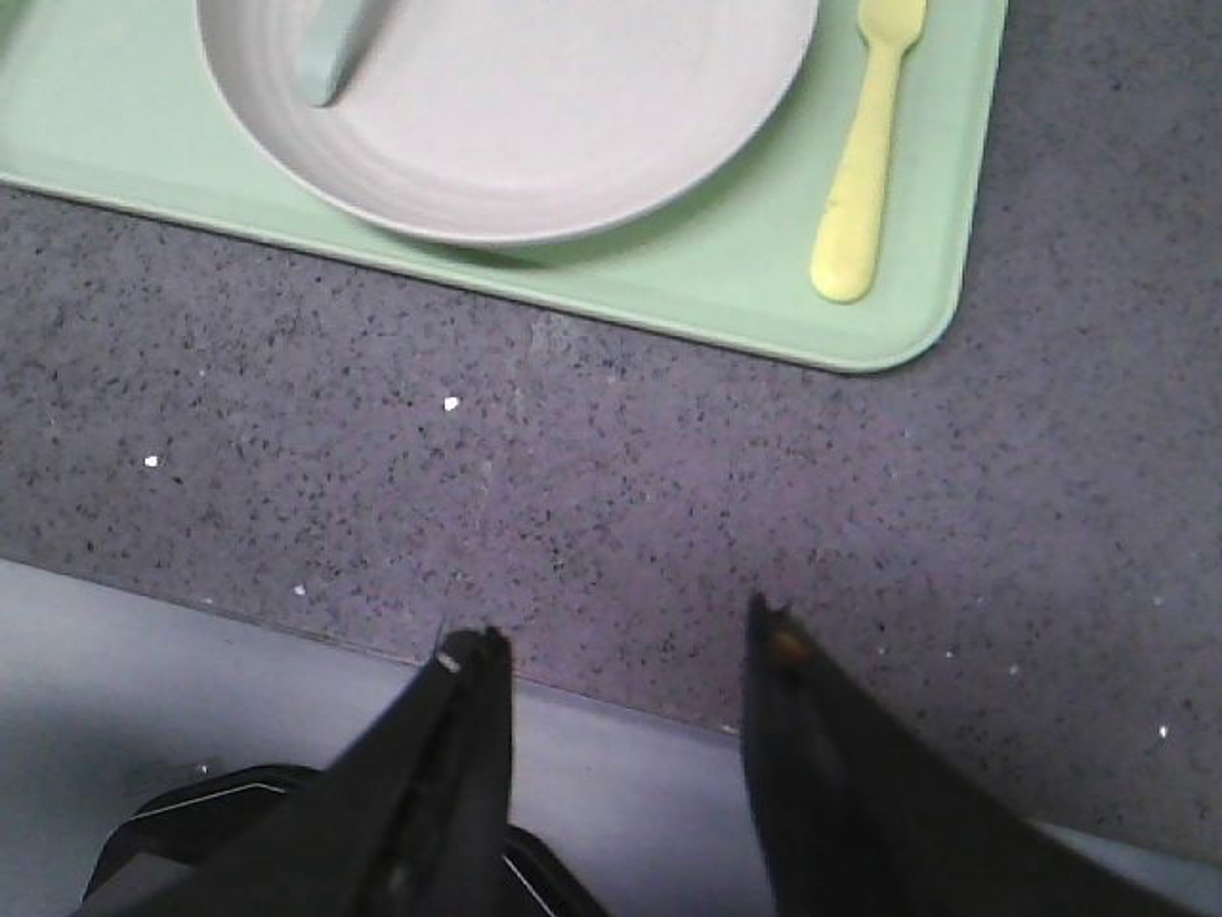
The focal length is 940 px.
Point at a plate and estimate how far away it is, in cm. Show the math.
Location: (493, 123)
Endpoints: (241, 123), (762, 123)
Size in pixels = 762 - 241 = 521 px
Physical size ≈ 17.7 cm
Depth = focal length × physical size / size in pixels = 940 × 17.7 / 521 = 31.9 cm
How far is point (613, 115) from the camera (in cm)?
34.8
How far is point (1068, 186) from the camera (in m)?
0.341
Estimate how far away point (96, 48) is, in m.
0.364
